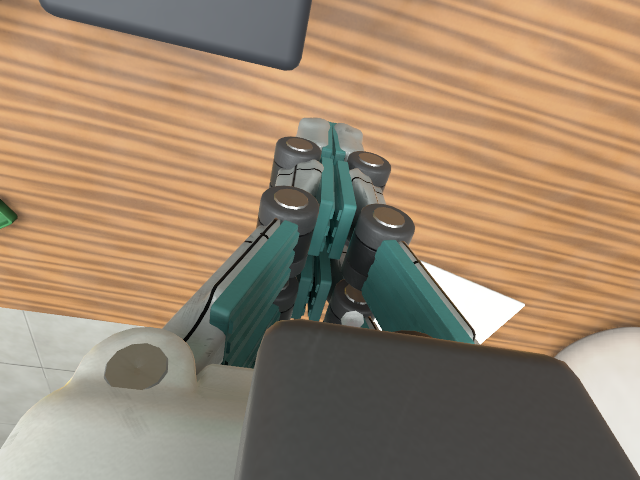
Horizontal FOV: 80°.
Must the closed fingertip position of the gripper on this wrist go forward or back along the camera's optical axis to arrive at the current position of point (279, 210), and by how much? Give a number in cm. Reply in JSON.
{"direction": "back", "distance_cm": 6.0}

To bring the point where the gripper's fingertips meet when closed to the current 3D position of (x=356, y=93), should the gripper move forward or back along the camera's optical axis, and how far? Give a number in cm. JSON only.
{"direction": "forward", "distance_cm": 22.1}

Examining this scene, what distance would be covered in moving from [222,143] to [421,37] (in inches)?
8.58

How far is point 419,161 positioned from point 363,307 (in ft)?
1.099

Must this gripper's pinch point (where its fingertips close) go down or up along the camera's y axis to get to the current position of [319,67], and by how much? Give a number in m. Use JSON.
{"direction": "up", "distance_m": 0.144}

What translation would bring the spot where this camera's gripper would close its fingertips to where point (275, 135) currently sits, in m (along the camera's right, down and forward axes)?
(-0.046, -0.091, 0.245)

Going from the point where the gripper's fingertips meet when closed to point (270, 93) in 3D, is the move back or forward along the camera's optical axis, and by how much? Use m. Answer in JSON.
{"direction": "forward", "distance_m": 0.220}

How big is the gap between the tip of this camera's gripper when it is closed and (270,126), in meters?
0.264

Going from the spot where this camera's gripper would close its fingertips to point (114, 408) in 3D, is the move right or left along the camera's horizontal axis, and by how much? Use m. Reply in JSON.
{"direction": "left", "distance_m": 0.024}

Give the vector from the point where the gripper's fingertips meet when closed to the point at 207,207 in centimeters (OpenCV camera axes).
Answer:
(-13.2, -2.0, 29.6)

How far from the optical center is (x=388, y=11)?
330mm

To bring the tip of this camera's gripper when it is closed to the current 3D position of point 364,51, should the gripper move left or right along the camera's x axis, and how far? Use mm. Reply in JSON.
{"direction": "right", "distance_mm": 41}

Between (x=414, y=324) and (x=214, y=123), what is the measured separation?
14.08 inches

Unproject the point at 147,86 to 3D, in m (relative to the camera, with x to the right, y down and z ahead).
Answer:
(-0.166, -0.147, 0.364)

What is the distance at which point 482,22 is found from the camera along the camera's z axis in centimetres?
33.5

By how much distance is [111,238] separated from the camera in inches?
18.46

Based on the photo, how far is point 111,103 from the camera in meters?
0.373

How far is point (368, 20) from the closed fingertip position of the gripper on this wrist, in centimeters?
25.8

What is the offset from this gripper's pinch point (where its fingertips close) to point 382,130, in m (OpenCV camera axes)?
(0.065, -0.096, 0.243)

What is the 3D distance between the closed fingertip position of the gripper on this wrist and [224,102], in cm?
27.1
